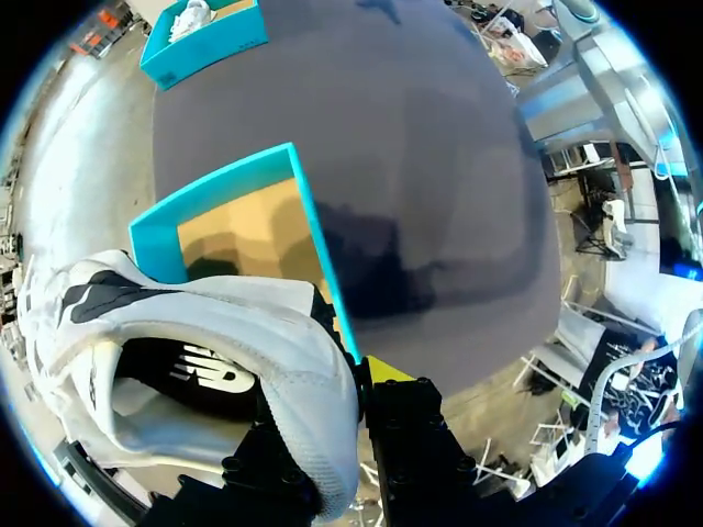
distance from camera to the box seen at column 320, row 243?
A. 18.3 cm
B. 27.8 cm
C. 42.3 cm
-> B
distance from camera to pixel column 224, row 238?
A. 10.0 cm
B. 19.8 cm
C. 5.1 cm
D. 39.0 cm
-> D
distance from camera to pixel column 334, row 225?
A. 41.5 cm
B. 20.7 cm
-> A
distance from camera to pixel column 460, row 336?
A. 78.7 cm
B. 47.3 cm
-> B
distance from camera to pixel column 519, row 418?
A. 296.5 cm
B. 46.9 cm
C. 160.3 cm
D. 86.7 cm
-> C
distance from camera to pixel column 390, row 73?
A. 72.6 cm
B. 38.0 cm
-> B
